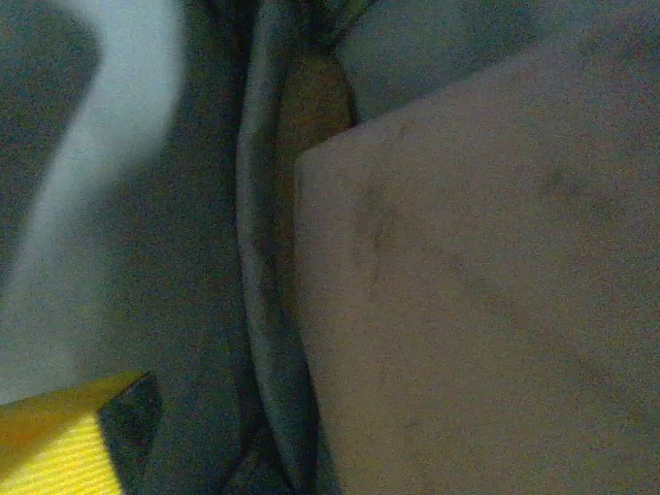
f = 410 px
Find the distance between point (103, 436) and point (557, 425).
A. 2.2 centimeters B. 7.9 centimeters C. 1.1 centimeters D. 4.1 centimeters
B.
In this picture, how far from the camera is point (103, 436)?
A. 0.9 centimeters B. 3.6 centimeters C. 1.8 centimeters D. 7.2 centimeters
D.
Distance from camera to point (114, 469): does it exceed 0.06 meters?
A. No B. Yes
B.
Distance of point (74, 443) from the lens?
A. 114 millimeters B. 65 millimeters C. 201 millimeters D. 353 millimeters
B.
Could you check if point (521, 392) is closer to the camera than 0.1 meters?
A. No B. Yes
B.
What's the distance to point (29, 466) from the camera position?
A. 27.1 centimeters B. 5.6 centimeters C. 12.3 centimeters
B.
